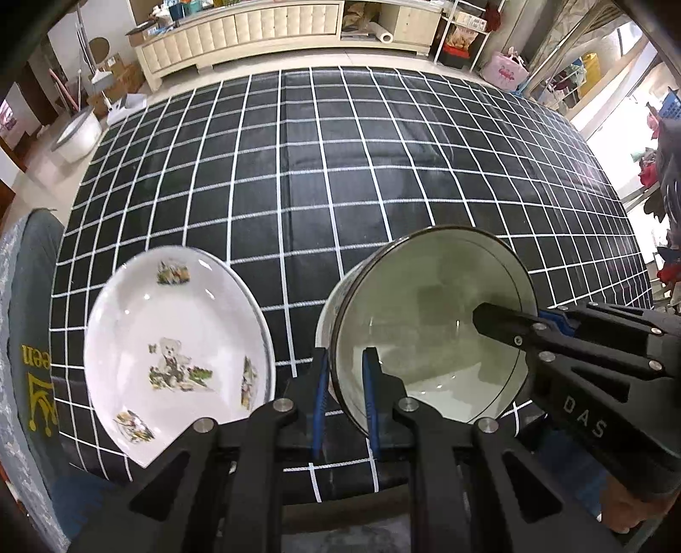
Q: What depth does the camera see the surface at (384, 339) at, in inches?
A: It's roughly 5 in from the lens.
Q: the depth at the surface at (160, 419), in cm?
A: I'd estimate 16 cm.
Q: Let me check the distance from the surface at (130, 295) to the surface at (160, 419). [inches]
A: Around 4 in.
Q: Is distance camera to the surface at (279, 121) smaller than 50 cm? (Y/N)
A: Y
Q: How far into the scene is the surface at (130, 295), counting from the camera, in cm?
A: 17 cm, roughly.
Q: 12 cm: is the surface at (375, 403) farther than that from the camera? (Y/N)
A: N
